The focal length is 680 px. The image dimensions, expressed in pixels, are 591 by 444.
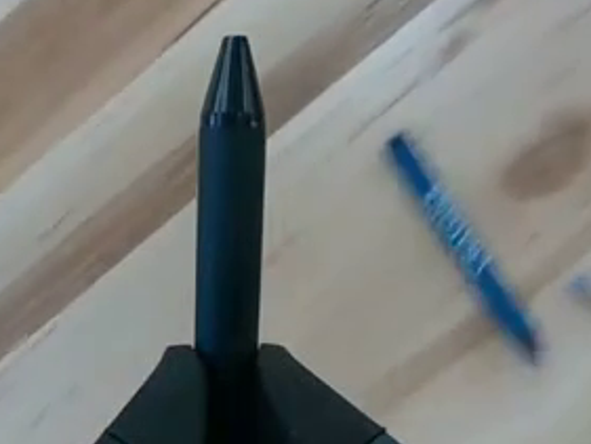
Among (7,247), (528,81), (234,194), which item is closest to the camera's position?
(234,194)

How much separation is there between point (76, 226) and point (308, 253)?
7.9cm

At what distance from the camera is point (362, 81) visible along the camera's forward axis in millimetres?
236

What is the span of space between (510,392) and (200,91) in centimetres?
14.6

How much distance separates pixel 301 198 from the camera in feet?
0.77

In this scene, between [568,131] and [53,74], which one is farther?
[568,131]

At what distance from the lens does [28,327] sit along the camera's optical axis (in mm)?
223

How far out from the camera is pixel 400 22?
0.24m

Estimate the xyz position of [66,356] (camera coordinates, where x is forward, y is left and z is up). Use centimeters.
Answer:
(22.5, 7.9, -4.7)

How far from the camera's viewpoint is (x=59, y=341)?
0.22m

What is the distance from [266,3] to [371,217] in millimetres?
79

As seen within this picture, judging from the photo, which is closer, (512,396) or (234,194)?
(234,194)

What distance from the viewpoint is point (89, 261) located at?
225mm

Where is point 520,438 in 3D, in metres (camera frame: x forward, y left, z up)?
(0.246, -0.075, -0.074)

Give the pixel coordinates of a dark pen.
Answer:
[223,240]

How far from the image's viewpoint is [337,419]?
8.0 centimetres

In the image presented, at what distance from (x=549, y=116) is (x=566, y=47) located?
23mm

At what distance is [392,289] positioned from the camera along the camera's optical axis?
239mm
